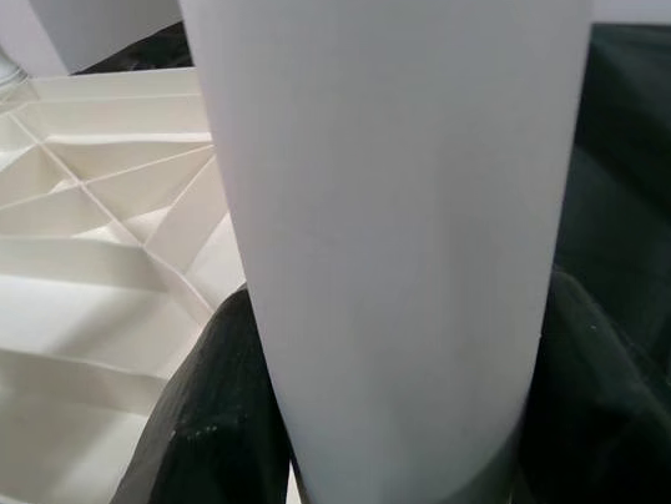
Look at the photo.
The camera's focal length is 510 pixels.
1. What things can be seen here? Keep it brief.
Tapered white object, dark gripper fingers, ribbed cream plastic piece, dark material
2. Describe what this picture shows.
A smooth white object that narrows towards the bottom is seen close up between two dark gripper fingers, with a ribbed cream plastic piece on the left and dark material on the right.
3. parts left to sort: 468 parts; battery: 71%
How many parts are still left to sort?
There are 468 parts left to sort.
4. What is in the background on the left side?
There is a cream plastic surface with raised ribs, some of them crossing diagonally.
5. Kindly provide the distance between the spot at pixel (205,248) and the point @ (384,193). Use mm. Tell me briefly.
Somewhere around 255 mm.
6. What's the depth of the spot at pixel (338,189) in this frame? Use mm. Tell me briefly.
Maybe 50 mm.
